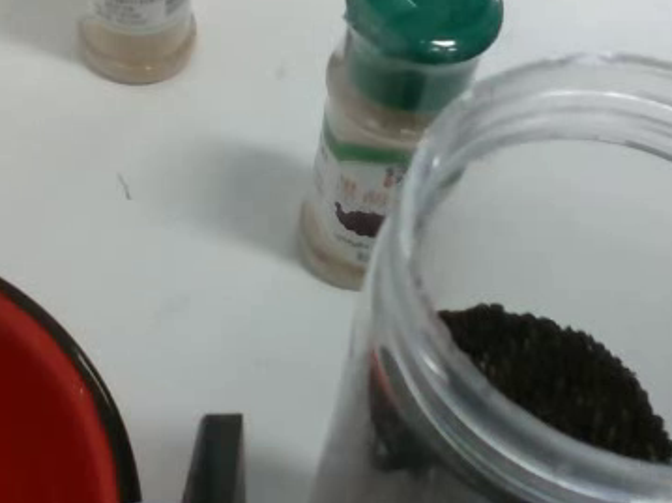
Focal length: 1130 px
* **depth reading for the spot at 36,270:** 33.2 cm
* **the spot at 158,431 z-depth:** 30.9 cm
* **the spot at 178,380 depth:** 31.8 cm
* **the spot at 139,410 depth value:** 31.2 cm
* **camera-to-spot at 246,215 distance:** 35.1 cm
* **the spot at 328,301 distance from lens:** 33.8 cm
